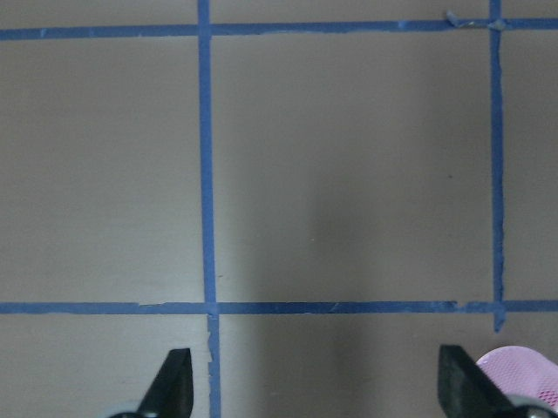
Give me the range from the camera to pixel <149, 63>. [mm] 347 mm
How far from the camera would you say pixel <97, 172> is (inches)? 13.7 in
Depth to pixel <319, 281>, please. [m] 0.345 m
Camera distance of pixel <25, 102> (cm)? 35.0 cm
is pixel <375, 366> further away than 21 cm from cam Yes
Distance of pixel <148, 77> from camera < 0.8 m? Yes
